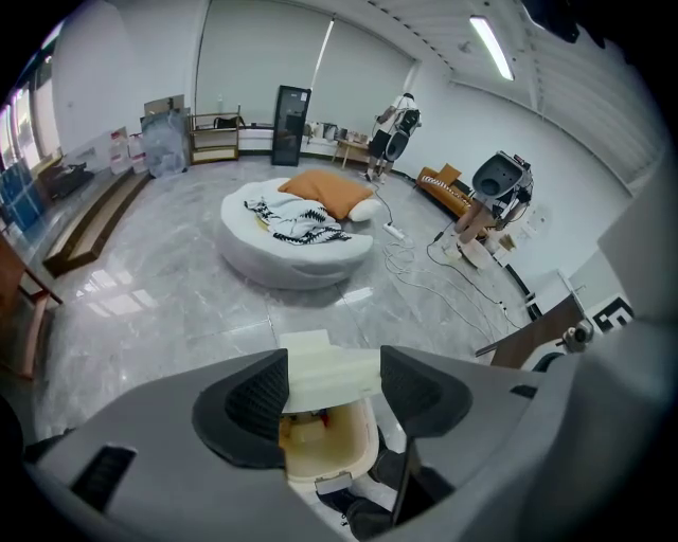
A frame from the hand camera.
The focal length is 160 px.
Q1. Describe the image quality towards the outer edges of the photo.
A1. The view is strongly curved by a fisheye lens, with dark corners around the edges.

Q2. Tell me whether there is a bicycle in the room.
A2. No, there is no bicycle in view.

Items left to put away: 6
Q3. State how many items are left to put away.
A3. 6 items

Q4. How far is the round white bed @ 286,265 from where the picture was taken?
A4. 64.0 centimetres

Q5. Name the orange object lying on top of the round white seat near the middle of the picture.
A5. An orange cushion

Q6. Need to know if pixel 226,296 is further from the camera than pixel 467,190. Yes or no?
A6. No

